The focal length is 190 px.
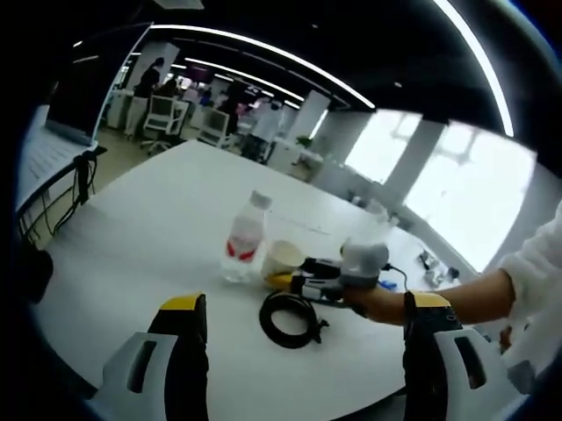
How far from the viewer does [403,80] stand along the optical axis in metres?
2.574

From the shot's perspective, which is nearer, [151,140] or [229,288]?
[229,288]

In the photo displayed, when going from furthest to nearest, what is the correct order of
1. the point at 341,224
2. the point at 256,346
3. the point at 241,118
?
the point at 241,118
the point at 341,224
the point at 256,346

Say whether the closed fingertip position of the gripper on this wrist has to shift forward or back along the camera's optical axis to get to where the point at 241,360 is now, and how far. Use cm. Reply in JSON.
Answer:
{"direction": "forward", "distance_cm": 6.8}

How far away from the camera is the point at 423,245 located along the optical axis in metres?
1.607

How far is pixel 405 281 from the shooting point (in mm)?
644

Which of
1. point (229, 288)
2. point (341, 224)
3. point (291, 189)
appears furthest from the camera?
point (291, 189)

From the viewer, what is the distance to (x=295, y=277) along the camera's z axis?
305mm

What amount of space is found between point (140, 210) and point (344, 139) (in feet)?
17.625

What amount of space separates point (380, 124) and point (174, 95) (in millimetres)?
4271

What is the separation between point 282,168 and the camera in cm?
326.0

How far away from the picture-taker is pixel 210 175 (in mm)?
630

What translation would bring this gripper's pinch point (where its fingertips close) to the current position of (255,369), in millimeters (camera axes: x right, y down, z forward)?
(-59, 162, 64)

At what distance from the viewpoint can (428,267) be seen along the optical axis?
38.63 inches

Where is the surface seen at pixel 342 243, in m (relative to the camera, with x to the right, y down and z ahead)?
(0.160, 0.102, 0.686)

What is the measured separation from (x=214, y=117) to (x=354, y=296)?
8.976 feet

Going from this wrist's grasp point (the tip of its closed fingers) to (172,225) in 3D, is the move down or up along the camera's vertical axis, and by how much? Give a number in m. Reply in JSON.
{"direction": "up", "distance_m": 0.030}

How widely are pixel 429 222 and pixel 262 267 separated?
2782 millimetres

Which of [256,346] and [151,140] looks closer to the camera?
[256,346]

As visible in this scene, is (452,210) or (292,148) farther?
(292,148)

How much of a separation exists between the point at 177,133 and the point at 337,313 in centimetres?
333.8

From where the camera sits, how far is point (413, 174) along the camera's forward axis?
276.5 centimetres

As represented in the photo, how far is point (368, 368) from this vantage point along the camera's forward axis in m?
0.250

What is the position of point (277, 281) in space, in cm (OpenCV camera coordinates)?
(-3.9, 11.2, 30.8)

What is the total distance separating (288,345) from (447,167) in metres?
3.208

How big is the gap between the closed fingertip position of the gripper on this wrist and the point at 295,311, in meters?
0.234

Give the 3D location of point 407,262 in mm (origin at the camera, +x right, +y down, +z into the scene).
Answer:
(600, 257, 888)
